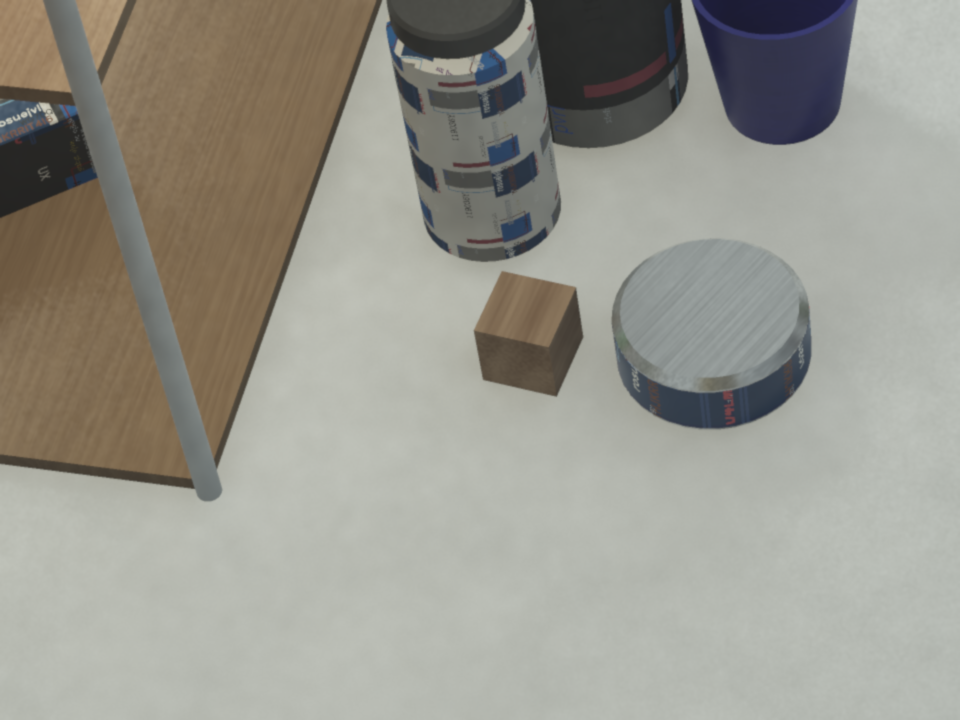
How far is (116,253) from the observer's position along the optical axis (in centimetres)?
150.7

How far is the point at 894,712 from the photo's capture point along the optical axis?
1.31 m

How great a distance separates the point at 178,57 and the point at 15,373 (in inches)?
7.81

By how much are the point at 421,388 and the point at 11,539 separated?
0.623ft

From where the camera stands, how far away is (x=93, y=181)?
1537mm

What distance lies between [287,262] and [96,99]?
0.925ft

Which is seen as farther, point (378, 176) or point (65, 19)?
point (378, 176)

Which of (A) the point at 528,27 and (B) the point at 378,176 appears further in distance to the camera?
(B) the point at 378,176

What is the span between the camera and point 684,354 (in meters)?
1.40

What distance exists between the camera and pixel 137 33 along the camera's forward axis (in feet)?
5.23

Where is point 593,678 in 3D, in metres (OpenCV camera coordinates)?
(0.046, 0.130, 1.341)

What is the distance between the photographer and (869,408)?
4.628ft

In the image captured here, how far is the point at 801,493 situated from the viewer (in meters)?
1.39

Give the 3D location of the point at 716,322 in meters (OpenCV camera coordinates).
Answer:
(0.101, -0.016, 1.405)

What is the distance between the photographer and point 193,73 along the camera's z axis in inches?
61.93

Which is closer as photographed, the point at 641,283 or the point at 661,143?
the point at 641,283

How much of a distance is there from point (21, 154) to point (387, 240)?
0.17 meters

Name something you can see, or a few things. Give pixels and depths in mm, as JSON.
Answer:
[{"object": "cube", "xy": [529, 333], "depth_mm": 1413}]
